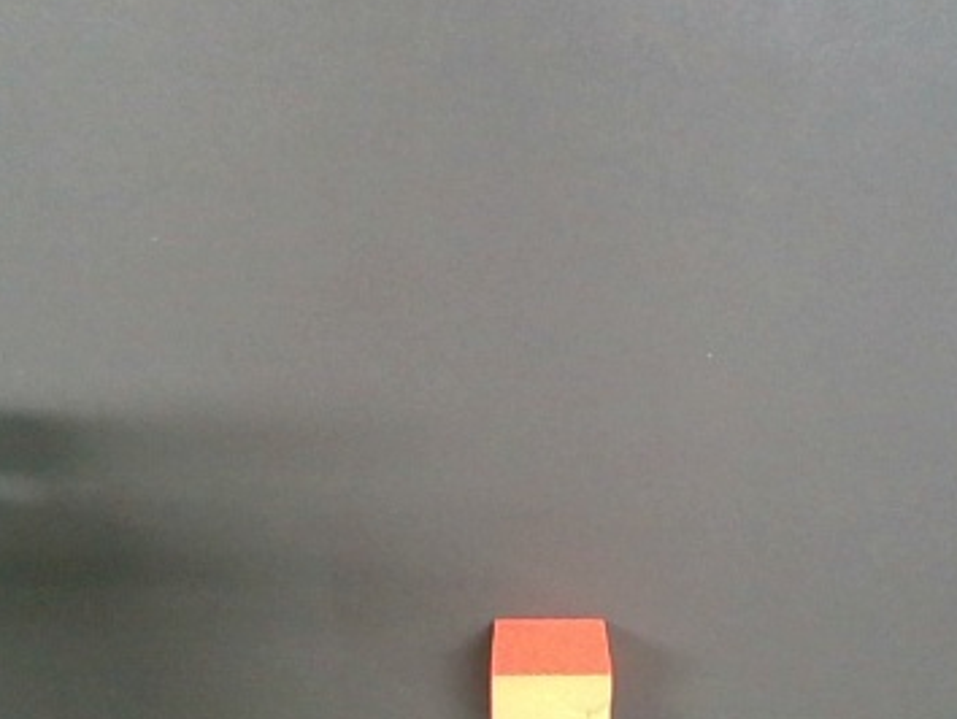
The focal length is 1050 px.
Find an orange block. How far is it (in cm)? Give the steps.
Pixel: (550, 660)
Endpoints: (493, 701), (609, 701)
Size in pixels = 609 − 493 = 116 px
Physical size ≈ 5.8 cm
Distance = focal length × physical size ÷ size in pixels = 1050 × 5.8 ÷ 116 = 52.5 cm
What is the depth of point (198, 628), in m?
0.583
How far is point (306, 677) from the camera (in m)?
0.588
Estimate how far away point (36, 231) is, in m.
0.523
